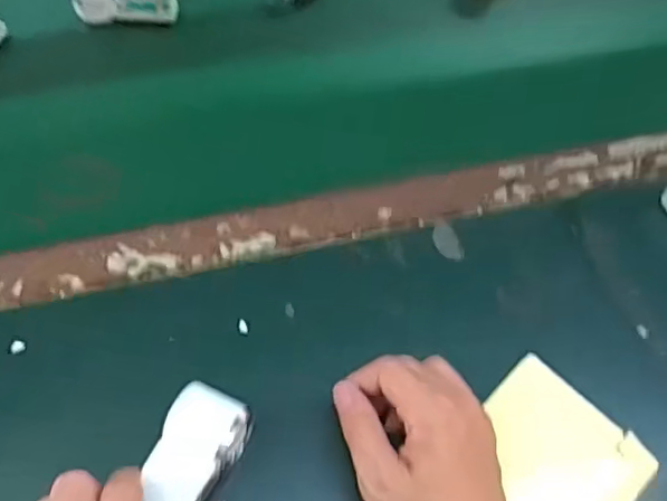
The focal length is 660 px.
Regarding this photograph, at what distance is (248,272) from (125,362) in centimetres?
10.4

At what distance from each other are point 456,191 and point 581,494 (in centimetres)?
24.0

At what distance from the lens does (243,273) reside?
19.14 inches

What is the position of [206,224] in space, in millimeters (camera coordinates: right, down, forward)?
(-97, -20, 508)

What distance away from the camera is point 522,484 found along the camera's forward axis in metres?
0.427

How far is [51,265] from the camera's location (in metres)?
0.489

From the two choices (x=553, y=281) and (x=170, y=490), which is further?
(x=553, y=281)

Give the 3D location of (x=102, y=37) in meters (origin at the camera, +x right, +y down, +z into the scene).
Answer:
(-0.217, -0.200, 0.629)

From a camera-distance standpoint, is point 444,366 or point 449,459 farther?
point 444,366

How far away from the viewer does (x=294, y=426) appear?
1.431ft

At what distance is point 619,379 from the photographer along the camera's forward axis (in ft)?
1.495

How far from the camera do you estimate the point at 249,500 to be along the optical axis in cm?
40.8

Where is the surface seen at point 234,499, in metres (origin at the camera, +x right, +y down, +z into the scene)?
(-0.060, 0.152, 0.407)

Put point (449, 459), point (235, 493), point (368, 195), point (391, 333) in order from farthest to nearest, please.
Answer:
point (368, 195) > point (391, 333) > point (235, 493) > point (449, 459)

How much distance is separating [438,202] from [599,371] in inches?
6.89

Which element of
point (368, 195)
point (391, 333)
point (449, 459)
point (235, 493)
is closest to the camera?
point (449, 459)

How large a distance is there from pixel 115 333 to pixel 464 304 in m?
0.249

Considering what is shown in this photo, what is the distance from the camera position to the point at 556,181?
0.533 meters

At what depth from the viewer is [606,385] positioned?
0.453 meters

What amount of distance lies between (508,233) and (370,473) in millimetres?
231

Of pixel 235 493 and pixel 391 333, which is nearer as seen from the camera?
pixel 235 493

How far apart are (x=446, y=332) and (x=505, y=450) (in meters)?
0.089

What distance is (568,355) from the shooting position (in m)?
0.459
